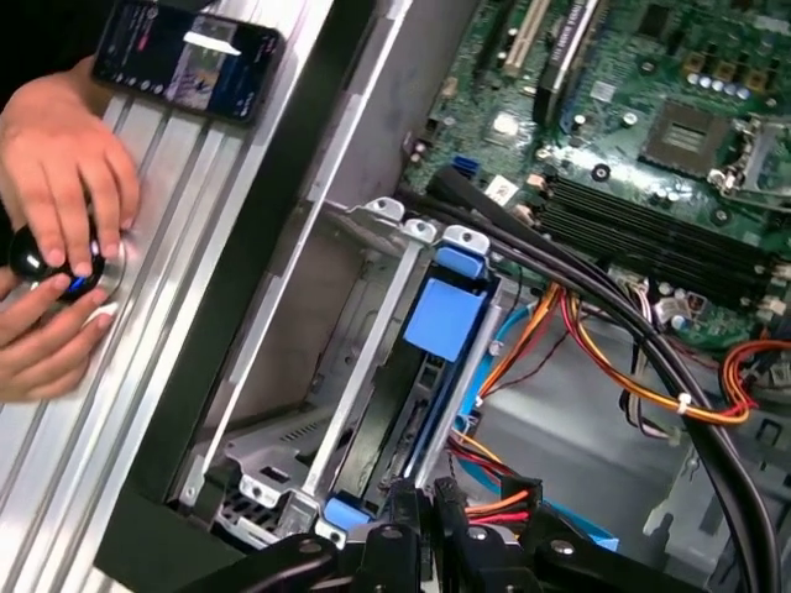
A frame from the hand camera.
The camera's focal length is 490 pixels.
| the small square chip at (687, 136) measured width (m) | 0.040 |
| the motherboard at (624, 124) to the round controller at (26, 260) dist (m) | 0.427 |
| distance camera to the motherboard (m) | 0.309 |
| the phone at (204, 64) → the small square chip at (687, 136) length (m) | 0.353 |
